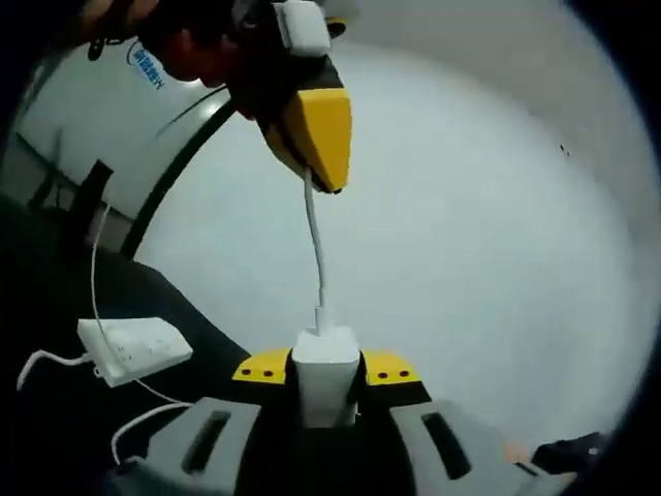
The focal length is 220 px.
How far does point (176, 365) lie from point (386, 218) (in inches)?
23.43

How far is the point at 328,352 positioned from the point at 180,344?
0.345 meters

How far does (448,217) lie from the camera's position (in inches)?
22.58

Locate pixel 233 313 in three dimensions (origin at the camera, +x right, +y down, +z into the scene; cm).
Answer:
(-26.6, 18.4, 54.7)

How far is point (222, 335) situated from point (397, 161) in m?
0.733

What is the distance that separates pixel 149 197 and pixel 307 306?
2.527 feet

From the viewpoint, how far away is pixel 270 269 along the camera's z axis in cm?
57.1

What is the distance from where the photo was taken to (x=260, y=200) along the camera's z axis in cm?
62.8

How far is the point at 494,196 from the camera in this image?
58.5cm

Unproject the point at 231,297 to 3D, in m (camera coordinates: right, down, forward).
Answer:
(-0.275, 0.140, 0.560)

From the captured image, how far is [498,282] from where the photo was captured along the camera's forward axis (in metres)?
0.498

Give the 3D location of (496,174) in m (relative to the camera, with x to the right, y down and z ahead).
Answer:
(0.628, -0.276, 0.612)

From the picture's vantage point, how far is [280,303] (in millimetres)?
545

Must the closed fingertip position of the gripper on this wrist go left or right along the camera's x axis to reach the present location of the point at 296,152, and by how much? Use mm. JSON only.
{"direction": "left", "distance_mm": 26}

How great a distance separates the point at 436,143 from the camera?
0.654m

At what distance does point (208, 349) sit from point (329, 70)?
512 mm

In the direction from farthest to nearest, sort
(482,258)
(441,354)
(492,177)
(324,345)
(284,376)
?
(492,177) > (482,258) > (441,354) > (324,345) > (284,376)

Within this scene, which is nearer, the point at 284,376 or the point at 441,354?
the point at 284,376

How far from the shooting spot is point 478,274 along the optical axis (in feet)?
1.689

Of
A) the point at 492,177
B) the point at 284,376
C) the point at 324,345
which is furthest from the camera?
the point at 492,177

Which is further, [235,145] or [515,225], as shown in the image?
[235,145]

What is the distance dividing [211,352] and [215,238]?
0.356 m

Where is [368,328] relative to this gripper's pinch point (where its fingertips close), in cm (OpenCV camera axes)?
(8.4, 14.4, 38.0)

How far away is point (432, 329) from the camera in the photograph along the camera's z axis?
48.9cm

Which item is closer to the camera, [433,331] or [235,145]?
[433,331]

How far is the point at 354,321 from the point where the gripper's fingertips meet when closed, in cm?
41.1

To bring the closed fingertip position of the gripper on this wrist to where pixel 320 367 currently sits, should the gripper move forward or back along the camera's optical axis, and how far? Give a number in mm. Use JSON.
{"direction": "back", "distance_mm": 45}
